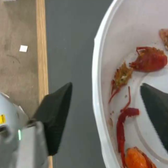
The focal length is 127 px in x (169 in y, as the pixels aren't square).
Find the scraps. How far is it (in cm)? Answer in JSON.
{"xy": [149, 59], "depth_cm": 19.5}
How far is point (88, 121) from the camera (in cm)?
18.9
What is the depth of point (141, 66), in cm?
20.2
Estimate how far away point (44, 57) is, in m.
0.22
